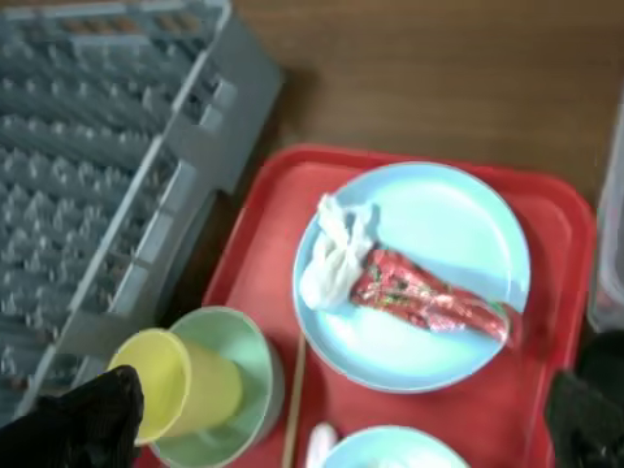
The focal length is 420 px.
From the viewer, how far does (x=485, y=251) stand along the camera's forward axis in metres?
0.316

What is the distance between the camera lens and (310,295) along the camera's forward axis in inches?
13.85

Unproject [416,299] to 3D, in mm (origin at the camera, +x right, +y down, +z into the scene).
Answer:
(80, 50, 315)

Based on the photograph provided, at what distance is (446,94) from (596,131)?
0.440ft

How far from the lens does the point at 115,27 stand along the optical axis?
0.543 m

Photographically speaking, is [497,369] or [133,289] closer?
[497,369]

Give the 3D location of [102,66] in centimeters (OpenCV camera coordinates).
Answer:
(-27.2, -21.7, 56.6)

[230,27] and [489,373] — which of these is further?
[230,27]

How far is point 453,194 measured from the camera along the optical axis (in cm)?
34.0

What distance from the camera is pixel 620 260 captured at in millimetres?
279

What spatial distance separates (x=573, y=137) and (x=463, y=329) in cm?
18.4

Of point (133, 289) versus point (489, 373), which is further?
point (133, 289)

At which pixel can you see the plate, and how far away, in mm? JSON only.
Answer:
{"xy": [451, 234], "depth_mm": 335}

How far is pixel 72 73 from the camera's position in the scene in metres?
0.588

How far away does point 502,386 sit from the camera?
28.5 centimetres

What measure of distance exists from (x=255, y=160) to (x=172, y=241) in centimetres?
12.4

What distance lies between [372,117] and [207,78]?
6.42 inches

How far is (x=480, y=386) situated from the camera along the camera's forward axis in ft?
0.953
